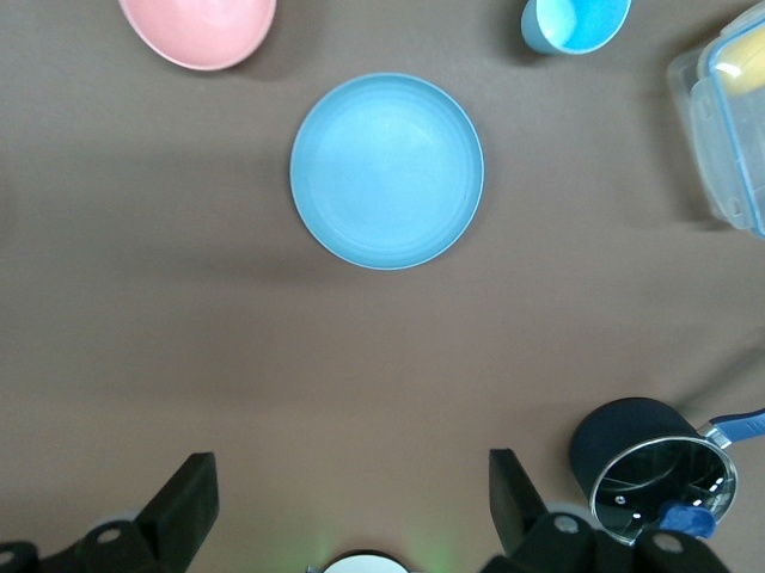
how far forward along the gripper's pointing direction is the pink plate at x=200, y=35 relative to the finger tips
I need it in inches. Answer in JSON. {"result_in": 12.3}
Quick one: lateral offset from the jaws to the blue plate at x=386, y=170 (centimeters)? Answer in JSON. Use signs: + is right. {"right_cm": 1.5}
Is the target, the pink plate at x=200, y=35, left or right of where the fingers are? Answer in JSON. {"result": "left"}
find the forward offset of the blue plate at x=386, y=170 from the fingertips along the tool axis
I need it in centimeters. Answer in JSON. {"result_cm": 34.5}
